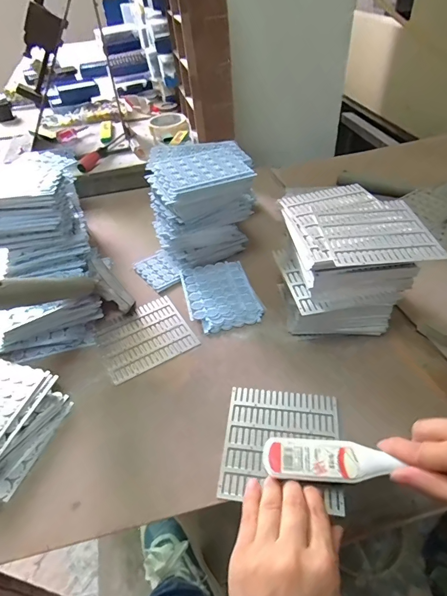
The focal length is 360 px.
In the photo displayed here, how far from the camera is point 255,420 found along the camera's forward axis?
0.37 m

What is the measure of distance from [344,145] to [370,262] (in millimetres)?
1426

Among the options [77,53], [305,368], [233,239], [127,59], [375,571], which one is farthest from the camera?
[77,53]

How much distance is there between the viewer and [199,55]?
665 mm

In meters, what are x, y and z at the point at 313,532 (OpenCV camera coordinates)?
(0.065, 0.169, 0.263)

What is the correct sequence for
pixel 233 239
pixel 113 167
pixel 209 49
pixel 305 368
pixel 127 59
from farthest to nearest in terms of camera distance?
pixel 127 59 > pixel 113 167 > pixel 209 49 > pixel 233 239 > pixel 305 368

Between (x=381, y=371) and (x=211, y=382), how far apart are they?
0.19 metres

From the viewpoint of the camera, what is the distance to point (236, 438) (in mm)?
360

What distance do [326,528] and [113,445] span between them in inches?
8.27

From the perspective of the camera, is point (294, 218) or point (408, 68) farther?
point (408, 68)

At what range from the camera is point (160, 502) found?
322 millimetres

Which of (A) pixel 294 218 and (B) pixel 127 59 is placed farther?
(B) pixel 127 59

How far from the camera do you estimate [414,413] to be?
37.6cm

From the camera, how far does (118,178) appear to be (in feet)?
2.45

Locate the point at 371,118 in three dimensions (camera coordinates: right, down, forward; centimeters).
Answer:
(55.1, -66.9, 135.7)

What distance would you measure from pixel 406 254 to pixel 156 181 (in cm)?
29.8

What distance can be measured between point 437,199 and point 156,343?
0.52 metres

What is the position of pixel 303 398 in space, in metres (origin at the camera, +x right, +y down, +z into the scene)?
(0.085, 0.106, 0.387)

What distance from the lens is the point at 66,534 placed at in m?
0.31

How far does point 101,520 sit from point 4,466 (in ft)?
0.38

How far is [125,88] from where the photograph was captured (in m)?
1.06

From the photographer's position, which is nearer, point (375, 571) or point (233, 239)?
point (233, 239)

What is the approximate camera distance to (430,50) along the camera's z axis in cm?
94.7
